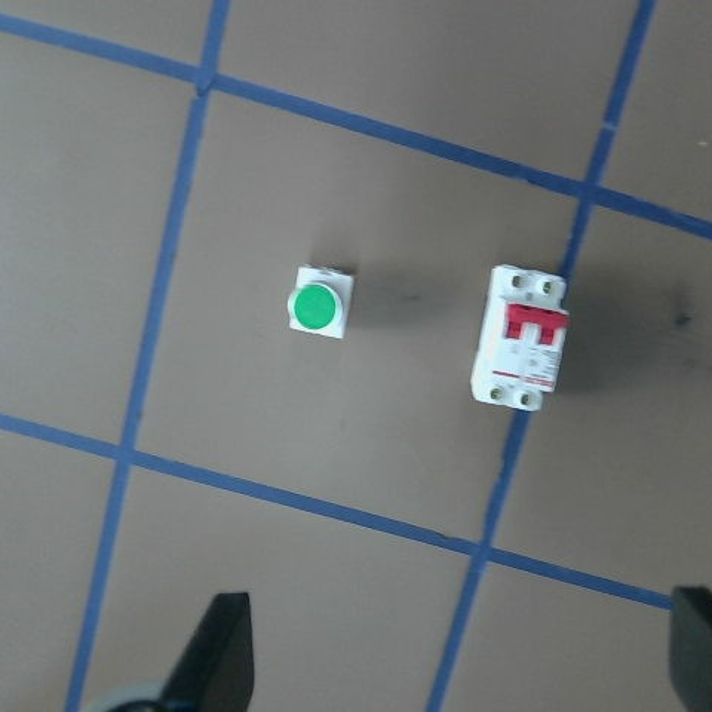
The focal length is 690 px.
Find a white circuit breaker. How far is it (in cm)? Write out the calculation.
Position in the image: (524, 318)
Edge pixels: (509, 405), (535, 269)
Size in pixels = √((535 − 509)² + (405 − 269)²) = 138 px
True size ≈ 7.7 cm
Depth = focal length × true size / size in pixels = 690 × 7.7 / 138 = 38.5 cm
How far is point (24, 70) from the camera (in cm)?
40.2
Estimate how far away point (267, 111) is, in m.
0.41
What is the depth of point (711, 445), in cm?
43.6
